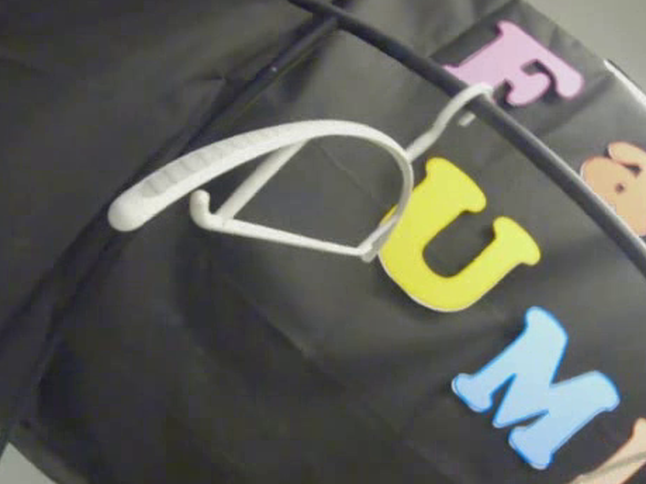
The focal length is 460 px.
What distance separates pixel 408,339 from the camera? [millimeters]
The depth is 962 millimeters.

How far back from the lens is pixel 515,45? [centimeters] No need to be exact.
About 97 centimeters.

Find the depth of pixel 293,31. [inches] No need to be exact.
I'd estimate 39 inches.

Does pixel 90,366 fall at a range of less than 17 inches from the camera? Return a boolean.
false

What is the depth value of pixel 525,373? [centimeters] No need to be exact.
Looks like 91 centimeters.

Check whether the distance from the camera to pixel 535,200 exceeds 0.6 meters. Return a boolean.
true

